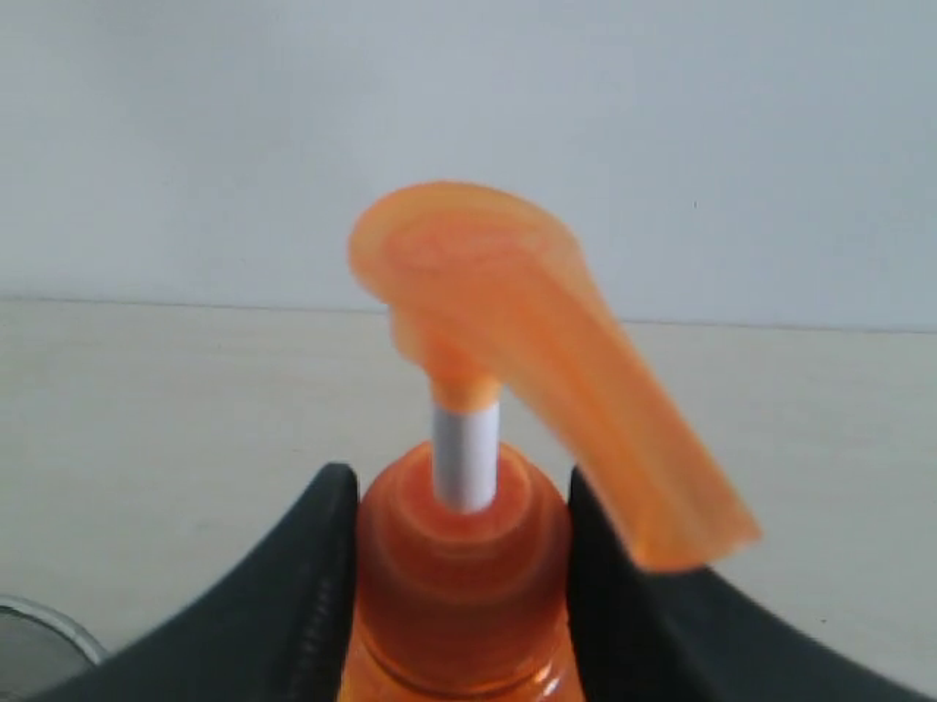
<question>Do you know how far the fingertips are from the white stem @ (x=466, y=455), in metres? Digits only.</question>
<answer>0.025</answer>
